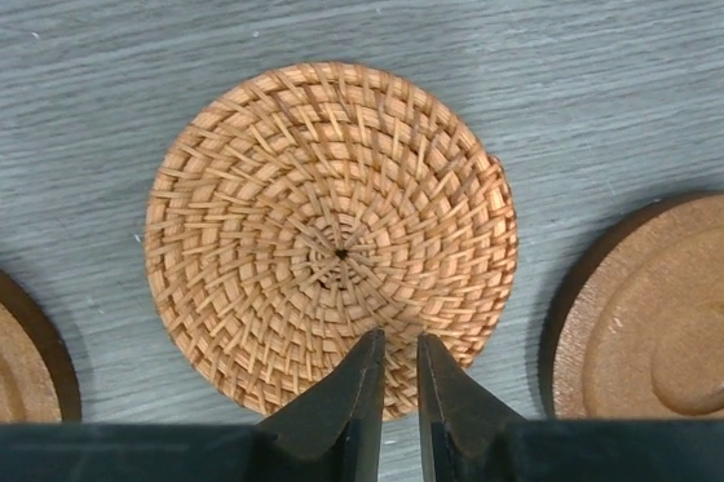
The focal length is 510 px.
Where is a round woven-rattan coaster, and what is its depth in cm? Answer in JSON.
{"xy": [329, 206], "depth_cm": 14.4}
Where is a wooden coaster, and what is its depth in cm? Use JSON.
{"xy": [691, 313], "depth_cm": 16.3}
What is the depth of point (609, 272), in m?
0.150
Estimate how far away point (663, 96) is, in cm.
15.3
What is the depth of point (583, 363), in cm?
15.6
